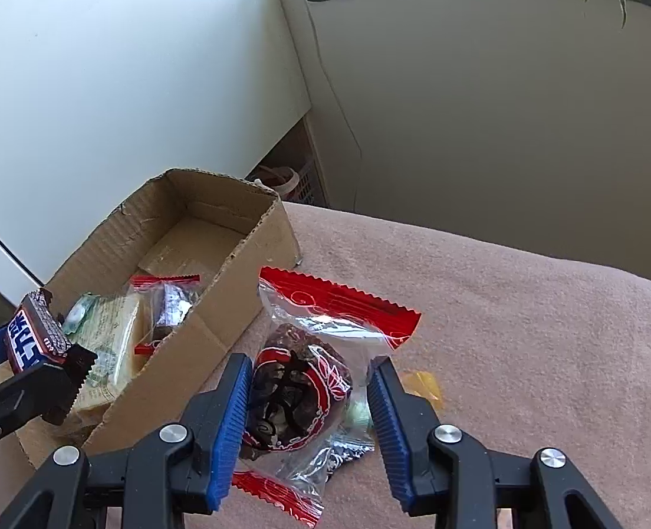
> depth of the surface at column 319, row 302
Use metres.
0.116 m
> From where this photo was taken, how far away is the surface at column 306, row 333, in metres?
0.108 m
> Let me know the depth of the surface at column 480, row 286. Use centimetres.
24.2 cm
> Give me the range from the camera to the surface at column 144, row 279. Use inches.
10.0 in
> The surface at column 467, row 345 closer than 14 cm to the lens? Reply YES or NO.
NO
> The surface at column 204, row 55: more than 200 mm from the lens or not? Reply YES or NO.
YES
